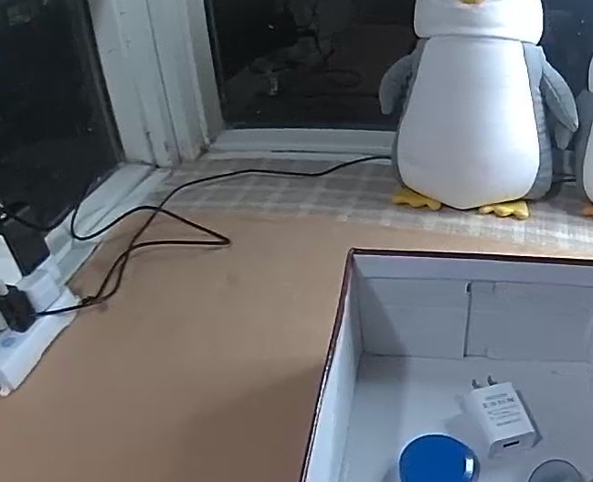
Prompt: Okay, the surface at (530, 305) versus the surface at (111, 160): which one's closer to the camera?
Response: The surface at (530, 305) is the nearer one.

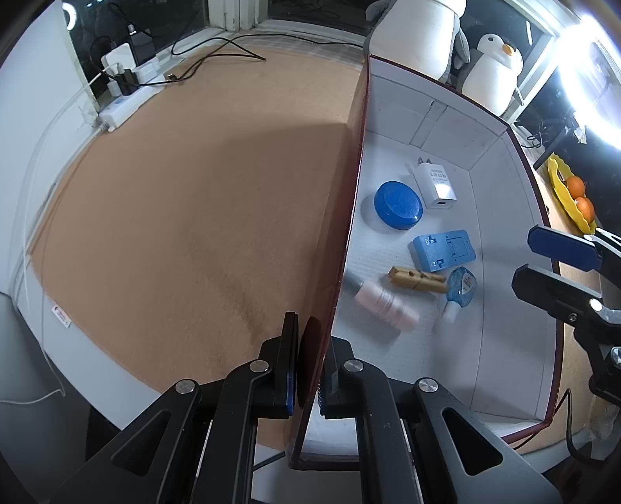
Prompt: Okay, the surface at (474, 252) versus the surface at (196, 333): which one's closer to the camera?
Response: The surface at (196, 333) is the nearer one.

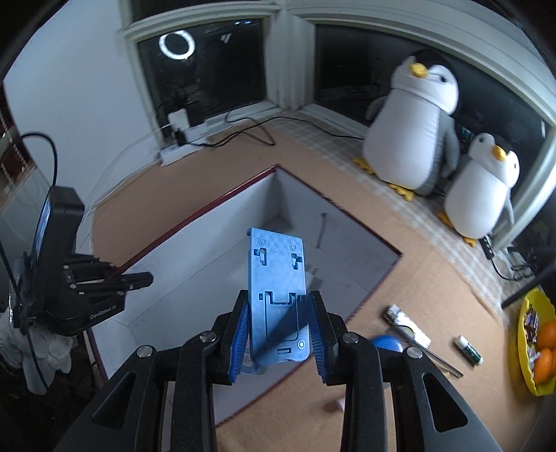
Prompt: Okay, the surface at (383, 376) versus the surface at (259, 386): which one's closer to the camera?
Response: The surface at (383, 376) is the nearer one.

